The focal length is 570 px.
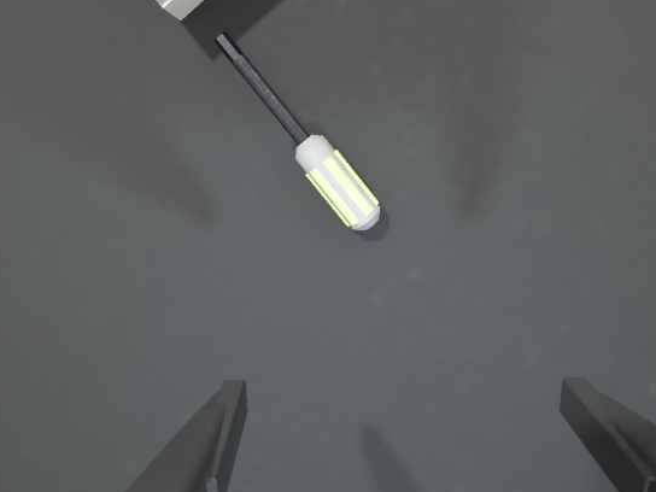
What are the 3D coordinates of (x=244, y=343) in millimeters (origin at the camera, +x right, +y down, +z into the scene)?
(-35, 40, 237)

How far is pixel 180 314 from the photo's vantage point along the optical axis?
234mm

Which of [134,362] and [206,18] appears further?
[134,362]

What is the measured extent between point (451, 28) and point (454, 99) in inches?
1.00

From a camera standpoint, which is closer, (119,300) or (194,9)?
(194,9)

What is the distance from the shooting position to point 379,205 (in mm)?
226

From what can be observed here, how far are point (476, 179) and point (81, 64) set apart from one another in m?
0.16

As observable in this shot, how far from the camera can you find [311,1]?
0.21m

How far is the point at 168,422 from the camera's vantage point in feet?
0.80

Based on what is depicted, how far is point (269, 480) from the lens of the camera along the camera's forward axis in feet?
0.83

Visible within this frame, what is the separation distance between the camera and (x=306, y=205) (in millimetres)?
225

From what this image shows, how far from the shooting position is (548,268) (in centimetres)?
23.3

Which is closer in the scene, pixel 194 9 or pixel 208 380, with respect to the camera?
pixel 194 9

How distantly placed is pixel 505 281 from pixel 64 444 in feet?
0.66

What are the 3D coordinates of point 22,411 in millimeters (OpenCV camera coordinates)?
(-130, 71, 242)

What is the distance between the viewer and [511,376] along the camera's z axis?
243mm

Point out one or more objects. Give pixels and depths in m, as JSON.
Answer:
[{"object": "screwdriver", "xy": [311, 151], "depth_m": 0.207}]

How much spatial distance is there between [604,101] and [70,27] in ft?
0.66
